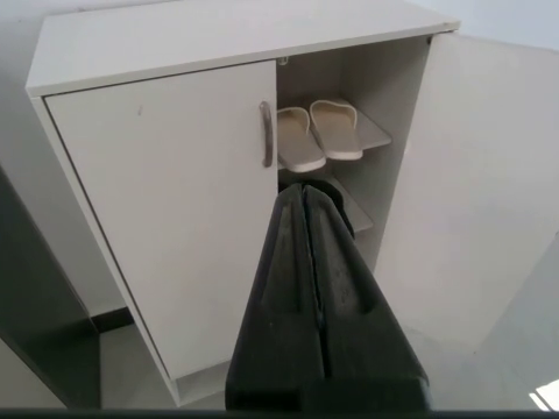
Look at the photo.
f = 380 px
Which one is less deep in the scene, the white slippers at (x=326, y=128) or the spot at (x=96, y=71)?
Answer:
the spot at (x=96, y=71)
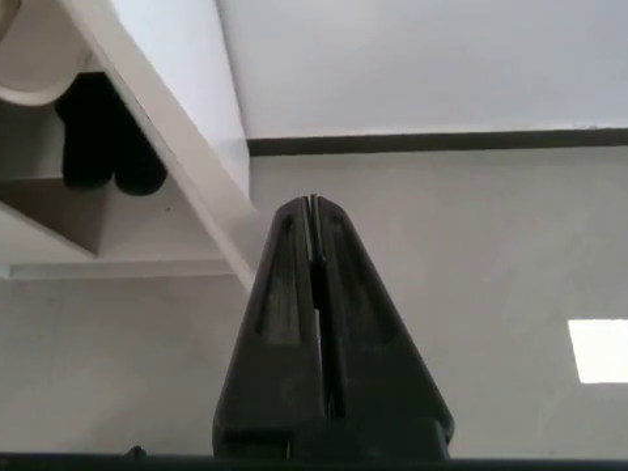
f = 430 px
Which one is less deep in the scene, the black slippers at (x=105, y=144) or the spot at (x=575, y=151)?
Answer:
the black slippers at (x=105, y=144)
